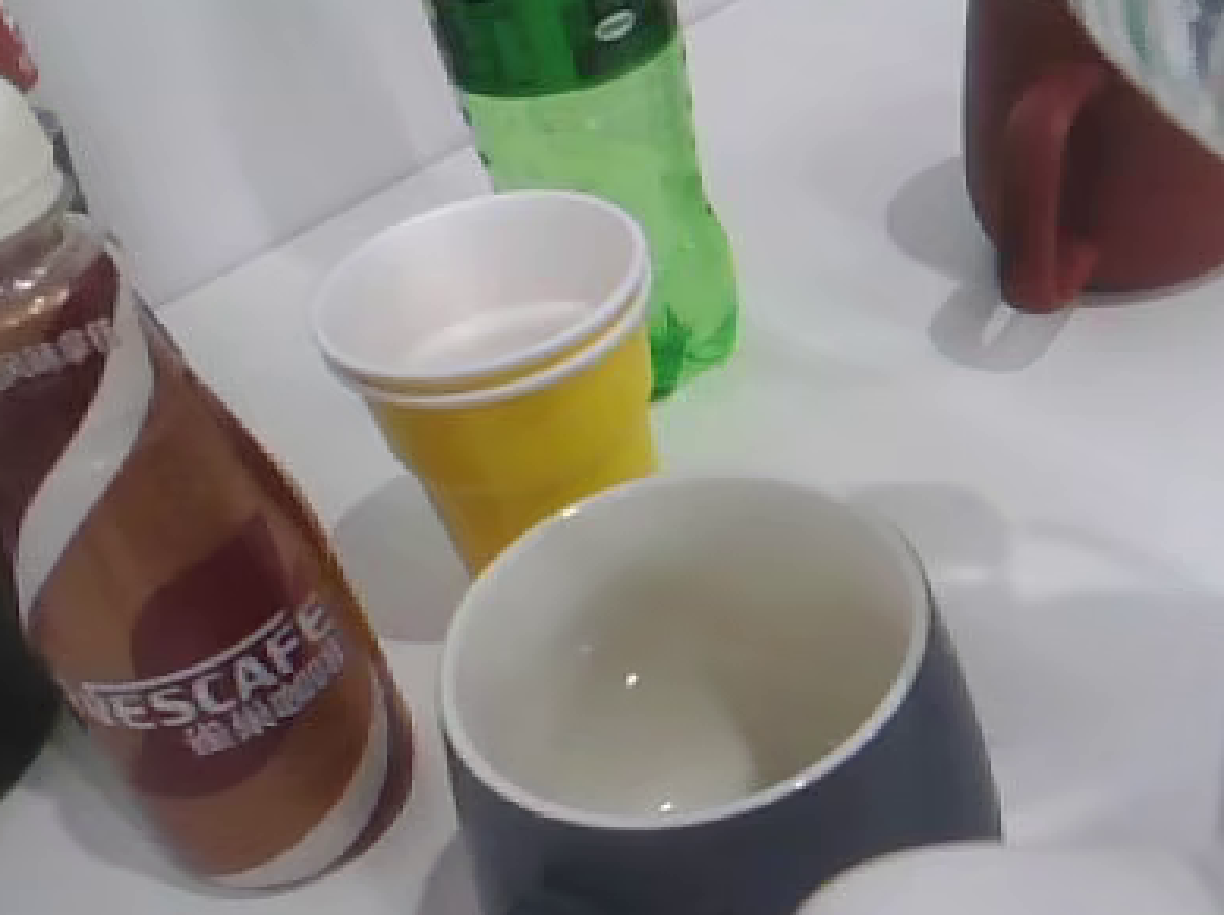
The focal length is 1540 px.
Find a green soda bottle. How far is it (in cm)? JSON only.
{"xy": [574, 102], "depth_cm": 37.5}
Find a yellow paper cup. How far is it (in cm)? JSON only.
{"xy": [492, 366], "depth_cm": 30.6}
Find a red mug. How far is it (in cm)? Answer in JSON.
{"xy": [1090, 146], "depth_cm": 39.6}
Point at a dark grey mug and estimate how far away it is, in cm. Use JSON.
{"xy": [700, 712], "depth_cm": 28.6}
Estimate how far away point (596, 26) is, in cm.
36.4
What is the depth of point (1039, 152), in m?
0.39
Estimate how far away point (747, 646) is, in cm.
27.7
